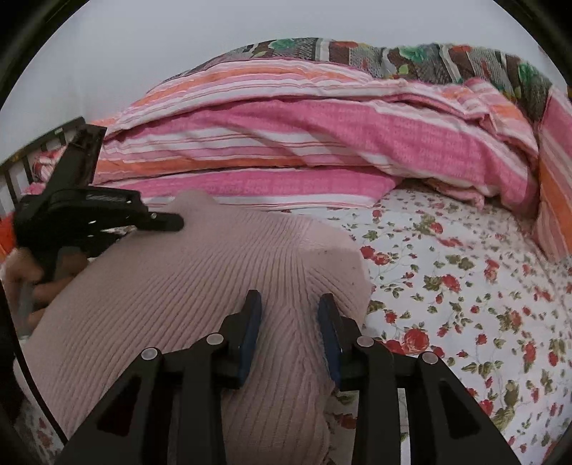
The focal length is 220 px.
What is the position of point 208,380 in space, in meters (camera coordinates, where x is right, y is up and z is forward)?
(-0.025, -0.042, 0.056)

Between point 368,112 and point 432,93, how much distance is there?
0.117 m

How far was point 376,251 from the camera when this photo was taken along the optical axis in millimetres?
197

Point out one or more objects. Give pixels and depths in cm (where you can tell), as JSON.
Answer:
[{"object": "dark patterned blanket", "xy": [411, 57]}, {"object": "floral bed sheet", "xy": [464, 286], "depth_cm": 14.7}, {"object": "ribbed pale pink sweater", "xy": [186, 286], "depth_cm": 13.8}, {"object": "dark headboard", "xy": [21, 168]}]

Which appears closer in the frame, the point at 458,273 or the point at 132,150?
the point at 458,273

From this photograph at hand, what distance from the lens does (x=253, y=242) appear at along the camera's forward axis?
18.7cm

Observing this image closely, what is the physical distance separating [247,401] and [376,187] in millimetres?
288

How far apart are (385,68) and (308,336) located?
46.3 cm

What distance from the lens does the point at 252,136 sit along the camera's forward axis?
0.288 meters

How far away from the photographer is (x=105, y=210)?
122mm

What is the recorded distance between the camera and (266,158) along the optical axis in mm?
312

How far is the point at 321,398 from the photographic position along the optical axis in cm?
8.2

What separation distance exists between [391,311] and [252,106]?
300 millimetres

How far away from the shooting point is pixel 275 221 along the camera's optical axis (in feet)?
0.715

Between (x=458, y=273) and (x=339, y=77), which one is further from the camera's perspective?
(x=339, y=77)

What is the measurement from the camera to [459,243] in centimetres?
19.4

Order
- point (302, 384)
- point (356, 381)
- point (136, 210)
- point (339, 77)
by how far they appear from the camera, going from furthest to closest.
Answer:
point (339, 77) > point (136, 210) > point (302, 384) > point (356, 381)

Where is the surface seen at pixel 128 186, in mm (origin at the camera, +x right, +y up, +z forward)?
(-348, 122, 370)
